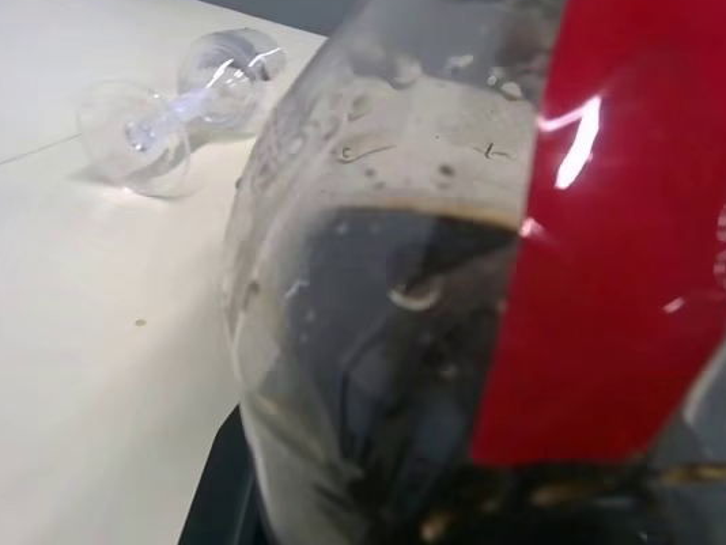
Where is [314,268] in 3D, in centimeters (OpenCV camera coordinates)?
(-1.0, -0.1, 11.7)

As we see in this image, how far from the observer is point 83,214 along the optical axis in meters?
0.320

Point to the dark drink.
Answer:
[359, 386]

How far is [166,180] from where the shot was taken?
335 millimetres

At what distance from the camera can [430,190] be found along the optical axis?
12.4cm

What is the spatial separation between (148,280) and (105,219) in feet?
0.205

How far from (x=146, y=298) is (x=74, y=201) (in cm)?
10.1

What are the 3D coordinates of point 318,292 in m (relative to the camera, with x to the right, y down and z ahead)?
(-0.009, 0.004, 0.113)

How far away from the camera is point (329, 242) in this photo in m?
0.118

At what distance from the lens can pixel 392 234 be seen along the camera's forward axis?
0.365 ft

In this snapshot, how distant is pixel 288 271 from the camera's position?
12.3 cm

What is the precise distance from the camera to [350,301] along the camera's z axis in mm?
106

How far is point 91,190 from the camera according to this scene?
1.110 ft
